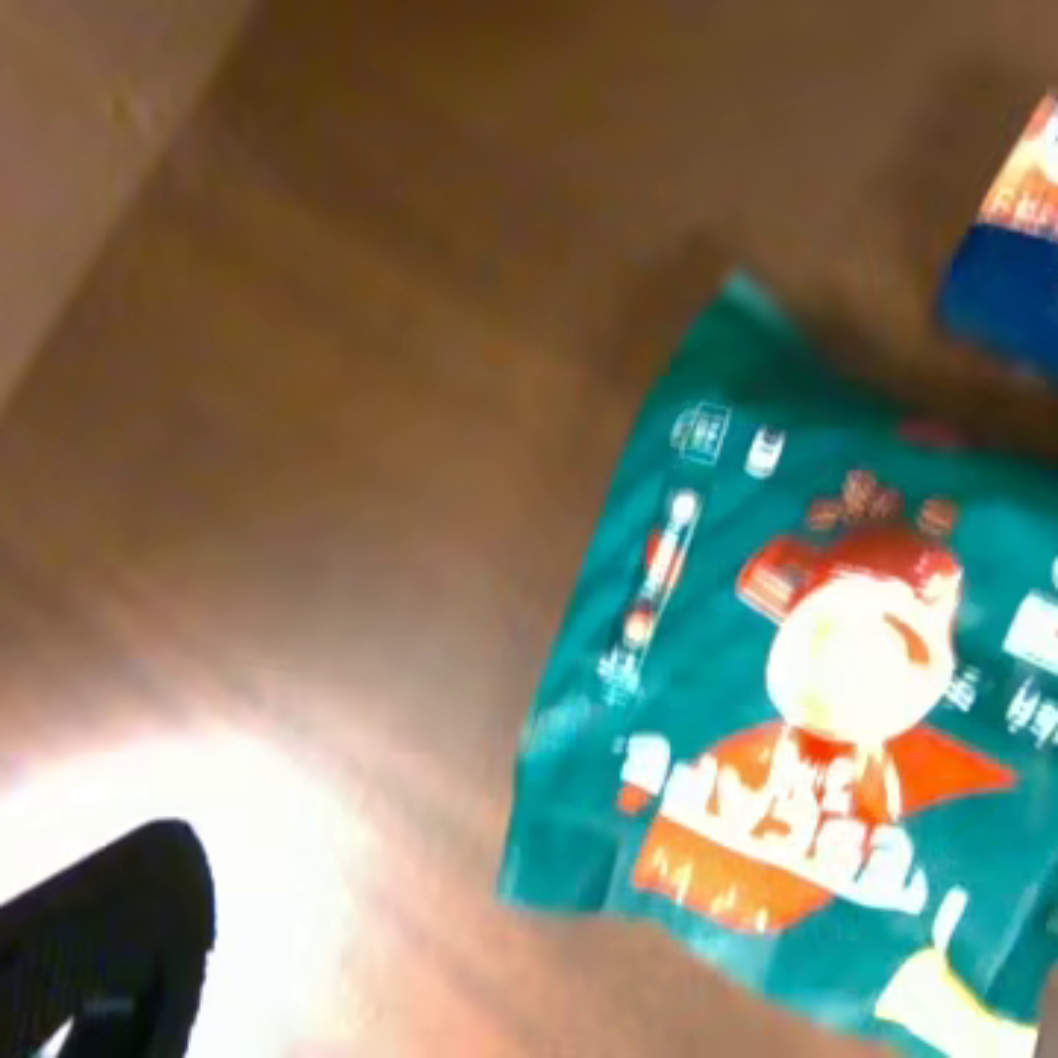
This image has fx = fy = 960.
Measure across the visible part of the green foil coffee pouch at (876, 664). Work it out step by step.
Real span: about 19.5 cm
Edge pixels: (750, 983), (962, 451)
Span in pixels = sqrt((962 - 750)^2 + (983 - 451)^2) = 573 px
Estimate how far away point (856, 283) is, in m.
0.386
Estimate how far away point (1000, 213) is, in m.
0.323
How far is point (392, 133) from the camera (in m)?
0.440
